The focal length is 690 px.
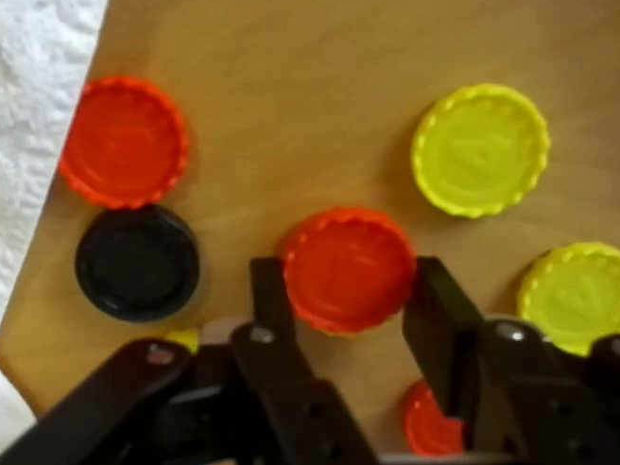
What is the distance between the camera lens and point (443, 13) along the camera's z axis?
160 millimetres

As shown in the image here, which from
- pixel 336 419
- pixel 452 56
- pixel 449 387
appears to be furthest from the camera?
pixel 452 56

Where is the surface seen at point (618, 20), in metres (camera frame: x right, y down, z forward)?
(0.069, -0.048, 0.165)

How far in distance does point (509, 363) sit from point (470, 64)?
0.245 ft

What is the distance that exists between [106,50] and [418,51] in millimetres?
72

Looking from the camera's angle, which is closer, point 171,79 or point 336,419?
point 336,419

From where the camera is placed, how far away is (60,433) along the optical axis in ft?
0.317

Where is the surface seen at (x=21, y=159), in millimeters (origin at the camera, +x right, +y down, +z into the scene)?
(-65, -16, 148)

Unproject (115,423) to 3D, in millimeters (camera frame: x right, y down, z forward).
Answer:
(-28, 28, 100)

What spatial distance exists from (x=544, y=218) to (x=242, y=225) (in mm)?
77

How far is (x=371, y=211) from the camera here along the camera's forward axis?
0.560 feet

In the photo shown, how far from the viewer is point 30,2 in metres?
0.128

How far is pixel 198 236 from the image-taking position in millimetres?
176

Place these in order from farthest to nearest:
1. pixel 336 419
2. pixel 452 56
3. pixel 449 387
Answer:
pixel 452 56 > pixel 449 387 > pixel 336 419

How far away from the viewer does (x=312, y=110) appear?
166mm

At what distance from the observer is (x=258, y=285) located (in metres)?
0.150

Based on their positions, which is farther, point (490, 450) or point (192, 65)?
point (192, 65)

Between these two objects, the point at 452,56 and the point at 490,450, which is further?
the point at 452,56

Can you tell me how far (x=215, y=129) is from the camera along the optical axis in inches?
6.48

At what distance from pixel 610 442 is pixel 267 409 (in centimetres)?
4.5

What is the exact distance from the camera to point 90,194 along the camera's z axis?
6.39 inches

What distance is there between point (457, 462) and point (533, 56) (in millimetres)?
103

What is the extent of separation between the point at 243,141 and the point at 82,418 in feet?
0.278
